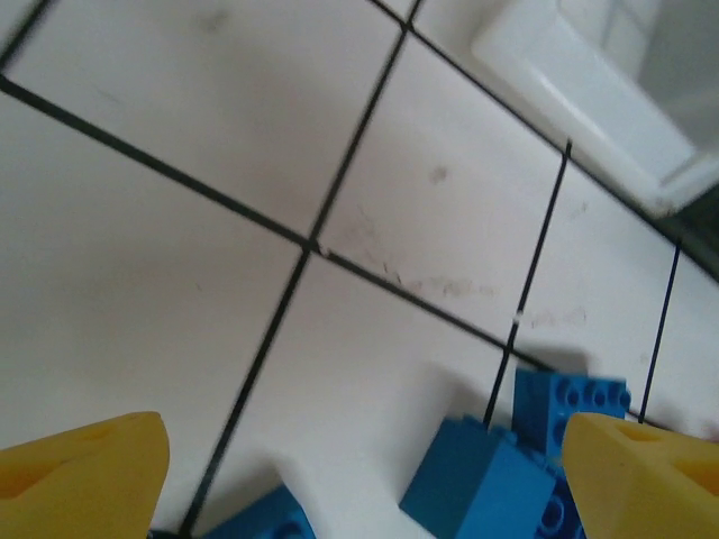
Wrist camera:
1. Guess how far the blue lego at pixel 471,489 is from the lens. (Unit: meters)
0.146 meters
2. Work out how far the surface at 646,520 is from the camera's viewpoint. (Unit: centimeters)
6.8 centimeters
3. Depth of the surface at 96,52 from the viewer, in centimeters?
13.0 centimeters
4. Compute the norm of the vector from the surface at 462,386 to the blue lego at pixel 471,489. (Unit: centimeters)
4.3 centimeters
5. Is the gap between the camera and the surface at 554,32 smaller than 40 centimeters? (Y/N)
Y
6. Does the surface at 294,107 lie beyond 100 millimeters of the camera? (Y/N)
Y
